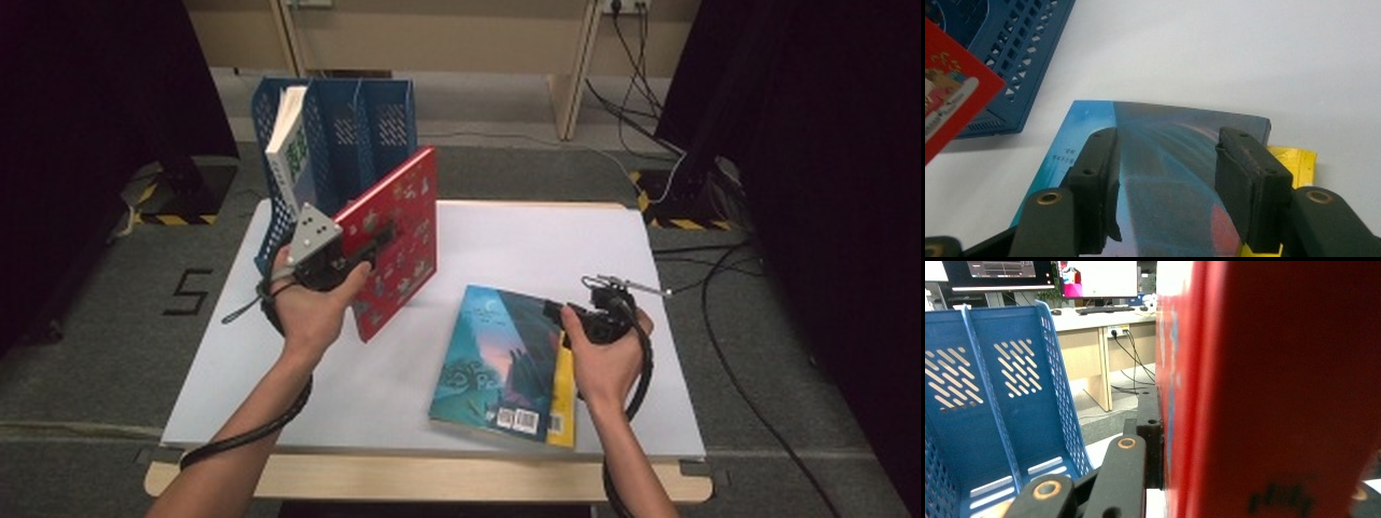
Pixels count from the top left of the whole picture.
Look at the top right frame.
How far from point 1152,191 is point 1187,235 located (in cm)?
3.4

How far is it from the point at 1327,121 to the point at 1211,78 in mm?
93

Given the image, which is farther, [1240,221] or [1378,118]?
[1378,118]

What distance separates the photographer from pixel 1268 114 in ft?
0.68

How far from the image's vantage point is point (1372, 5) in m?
0.22

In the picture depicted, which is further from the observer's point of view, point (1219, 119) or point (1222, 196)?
point (1219, 119)

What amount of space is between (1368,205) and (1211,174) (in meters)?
0.09

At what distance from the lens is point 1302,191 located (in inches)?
2.82

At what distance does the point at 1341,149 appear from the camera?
178mm

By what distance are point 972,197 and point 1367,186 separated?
0.34m

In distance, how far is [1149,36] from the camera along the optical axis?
0.31 meters

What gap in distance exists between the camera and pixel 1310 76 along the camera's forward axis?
0.690ft

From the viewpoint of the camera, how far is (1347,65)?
0.20 meters

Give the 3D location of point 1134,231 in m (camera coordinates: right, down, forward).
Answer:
(-0.011, 0.061, 0.167)

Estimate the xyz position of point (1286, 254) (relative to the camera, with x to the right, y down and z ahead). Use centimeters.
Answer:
(3.3, 3.1, 7.2)

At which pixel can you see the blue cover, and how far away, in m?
(1167, 189), 0.172 m

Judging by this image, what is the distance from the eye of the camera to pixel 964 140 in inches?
14.18

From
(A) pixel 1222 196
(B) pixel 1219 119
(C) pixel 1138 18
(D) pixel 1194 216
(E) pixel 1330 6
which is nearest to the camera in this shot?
(A) pixel 1222 196
